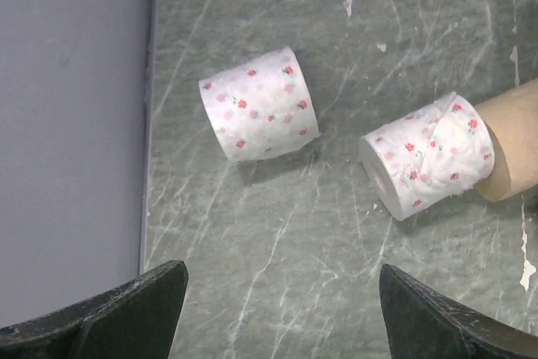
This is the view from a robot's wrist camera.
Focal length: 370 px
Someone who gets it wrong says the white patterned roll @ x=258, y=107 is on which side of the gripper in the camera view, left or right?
right

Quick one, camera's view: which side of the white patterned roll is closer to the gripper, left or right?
right

